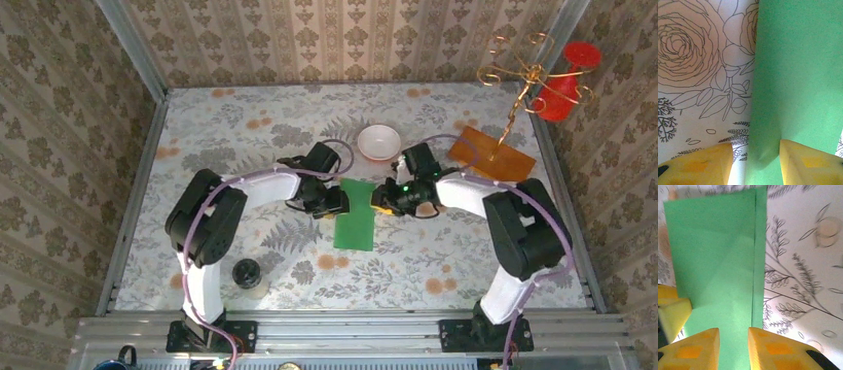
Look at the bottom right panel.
Q1. If the end effector should aim straight at the paper at [715, 254], what in-plane move is needed?
(A) left 1.4 cm, up 3.7 cm
(B) left 1.4 cm, down 3.7 cm
A1. (A)

Q2. What's the distance from my viewpoint to the paper at [715, 254]?
(A) 2.9 cm
(B) 12.1 cm
(C) 24.7 cm
(D) 6.0 cm
A2. (B)

